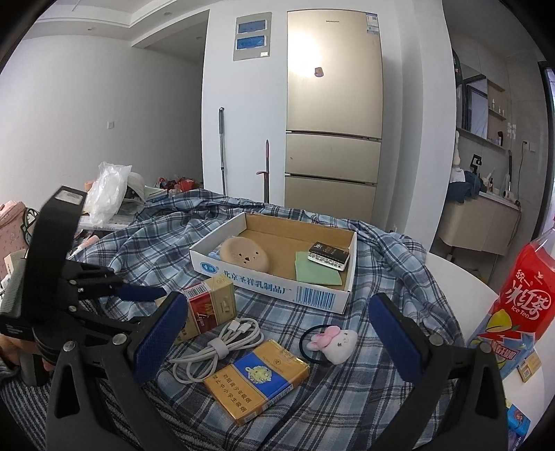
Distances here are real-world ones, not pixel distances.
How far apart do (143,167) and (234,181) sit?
1.636 metres

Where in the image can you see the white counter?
(461,278)

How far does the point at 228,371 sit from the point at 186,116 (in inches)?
147.14

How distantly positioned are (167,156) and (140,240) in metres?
3.051

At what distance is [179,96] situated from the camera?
2638 mm

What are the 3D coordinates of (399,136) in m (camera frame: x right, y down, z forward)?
(0.941, -0.728, 1.317)

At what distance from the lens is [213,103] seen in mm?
1593

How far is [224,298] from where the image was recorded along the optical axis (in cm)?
22.3

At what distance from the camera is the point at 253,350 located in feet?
0.612

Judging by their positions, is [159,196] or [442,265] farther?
[159,196]

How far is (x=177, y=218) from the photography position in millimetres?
474

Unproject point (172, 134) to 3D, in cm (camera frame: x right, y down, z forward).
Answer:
(-162.2, -151.2, 278.5)

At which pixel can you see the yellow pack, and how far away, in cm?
(258, 380), 15.3 cm

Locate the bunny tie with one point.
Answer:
(333, 342)

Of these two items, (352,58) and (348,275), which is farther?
(352,58)

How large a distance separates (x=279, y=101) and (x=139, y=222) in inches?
58.28

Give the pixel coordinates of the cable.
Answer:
[222, 342]

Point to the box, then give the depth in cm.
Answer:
(278,278), 26.1 cm

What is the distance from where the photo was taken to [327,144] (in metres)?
1.042

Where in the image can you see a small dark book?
[328,255]

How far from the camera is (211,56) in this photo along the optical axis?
4.551 ft

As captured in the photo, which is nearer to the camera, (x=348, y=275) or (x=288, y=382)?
(x=288, y=382)

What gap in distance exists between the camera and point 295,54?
86.1 cm
